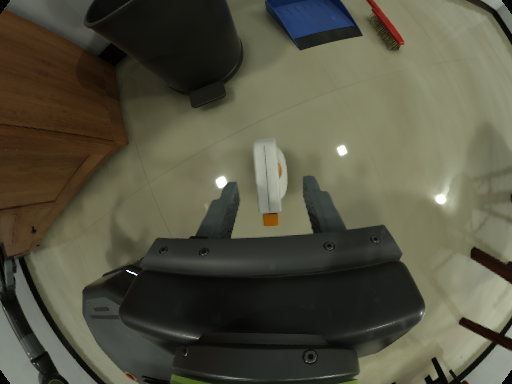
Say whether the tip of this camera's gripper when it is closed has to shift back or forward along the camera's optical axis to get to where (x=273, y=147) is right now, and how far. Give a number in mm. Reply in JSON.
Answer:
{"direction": "forward", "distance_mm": 23}

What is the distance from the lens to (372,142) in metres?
0.41

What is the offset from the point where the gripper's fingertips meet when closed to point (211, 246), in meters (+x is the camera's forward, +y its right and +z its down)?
(-0.088, -0.032, 0.026)

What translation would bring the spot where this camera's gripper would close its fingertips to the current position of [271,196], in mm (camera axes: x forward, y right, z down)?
(24, 3, 7)

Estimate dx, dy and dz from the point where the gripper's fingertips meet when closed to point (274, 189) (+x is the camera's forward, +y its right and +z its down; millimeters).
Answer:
(23, 6, 0)

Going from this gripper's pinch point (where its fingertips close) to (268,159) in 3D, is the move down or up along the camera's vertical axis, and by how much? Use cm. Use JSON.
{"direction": "up", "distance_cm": 3.0}

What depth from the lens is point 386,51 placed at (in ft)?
1.23

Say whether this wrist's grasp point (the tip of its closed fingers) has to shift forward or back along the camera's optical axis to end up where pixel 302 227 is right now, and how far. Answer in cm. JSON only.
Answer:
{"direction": "forward", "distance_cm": 29.1}

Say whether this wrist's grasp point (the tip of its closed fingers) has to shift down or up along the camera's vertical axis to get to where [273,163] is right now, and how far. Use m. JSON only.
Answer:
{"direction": "up", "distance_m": 0.026}

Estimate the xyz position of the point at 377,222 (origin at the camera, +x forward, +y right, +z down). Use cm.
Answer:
(42.9, 32.8, 8.2)

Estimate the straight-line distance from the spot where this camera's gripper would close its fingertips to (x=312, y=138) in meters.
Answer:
0.32

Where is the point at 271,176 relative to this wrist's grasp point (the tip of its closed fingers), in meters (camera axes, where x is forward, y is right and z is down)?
(0.023, 0.003, -0.013)

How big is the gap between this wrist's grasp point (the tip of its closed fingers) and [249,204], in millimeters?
305

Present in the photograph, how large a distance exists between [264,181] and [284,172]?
14.6 cm

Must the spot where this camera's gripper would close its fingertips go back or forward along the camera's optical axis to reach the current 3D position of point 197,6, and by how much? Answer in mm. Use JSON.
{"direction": "forward", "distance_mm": 19}

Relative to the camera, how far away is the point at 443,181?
388 millimetres

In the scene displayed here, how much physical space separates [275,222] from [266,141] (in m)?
0.09

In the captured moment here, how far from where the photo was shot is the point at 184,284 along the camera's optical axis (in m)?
0.06

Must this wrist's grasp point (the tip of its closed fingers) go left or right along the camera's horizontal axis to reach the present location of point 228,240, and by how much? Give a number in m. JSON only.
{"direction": "left", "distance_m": 0.024}
